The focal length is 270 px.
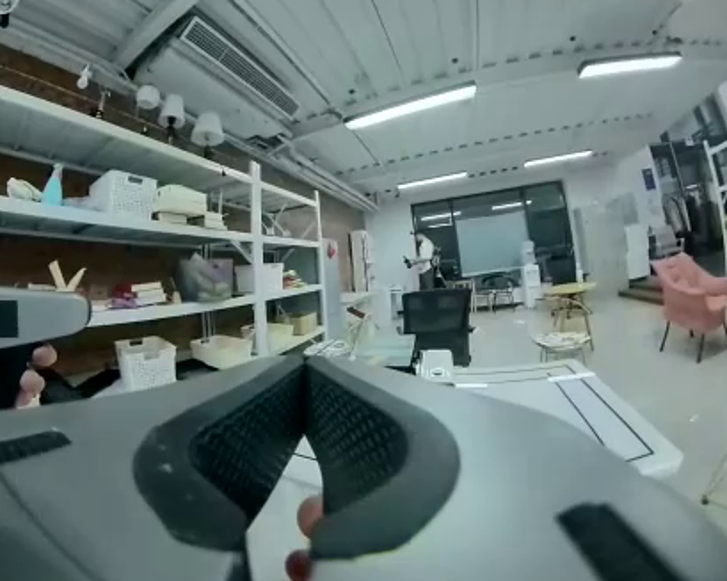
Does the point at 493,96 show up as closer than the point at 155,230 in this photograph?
No

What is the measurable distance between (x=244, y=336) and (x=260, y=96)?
76.89 inches

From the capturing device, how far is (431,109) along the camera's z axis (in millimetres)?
2734

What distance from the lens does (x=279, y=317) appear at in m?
2.41

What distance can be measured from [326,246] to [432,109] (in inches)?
82.02

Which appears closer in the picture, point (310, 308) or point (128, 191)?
point (128, 191)

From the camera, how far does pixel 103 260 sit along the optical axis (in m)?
1.23

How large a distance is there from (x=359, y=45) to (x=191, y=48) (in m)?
1.34

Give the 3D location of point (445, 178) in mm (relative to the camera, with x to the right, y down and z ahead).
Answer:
(1563, -1975, 4650)

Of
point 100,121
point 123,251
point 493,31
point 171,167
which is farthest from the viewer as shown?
point 493,31

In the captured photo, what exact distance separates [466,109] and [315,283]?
109.39 inches

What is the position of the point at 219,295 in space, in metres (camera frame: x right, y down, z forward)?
(-0.791, 0.056, 1.368)

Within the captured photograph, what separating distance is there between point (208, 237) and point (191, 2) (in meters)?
1.43

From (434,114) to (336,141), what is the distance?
1.37m

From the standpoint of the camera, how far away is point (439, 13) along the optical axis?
1346mm

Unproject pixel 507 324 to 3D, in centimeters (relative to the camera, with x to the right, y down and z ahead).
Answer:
(238.2, 61.7, 444.9)

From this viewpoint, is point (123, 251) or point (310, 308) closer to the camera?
point (123, 251)

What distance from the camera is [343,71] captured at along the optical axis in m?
1.92

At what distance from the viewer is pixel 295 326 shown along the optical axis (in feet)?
7.61

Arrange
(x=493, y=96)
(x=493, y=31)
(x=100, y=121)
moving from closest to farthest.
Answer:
(x=100, y=121) < (x=493, y=31) < (x=493, y=96)

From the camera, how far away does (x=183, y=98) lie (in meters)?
1.43

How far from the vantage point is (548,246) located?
5.14 m

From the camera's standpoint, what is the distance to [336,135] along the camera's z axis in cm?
319.6
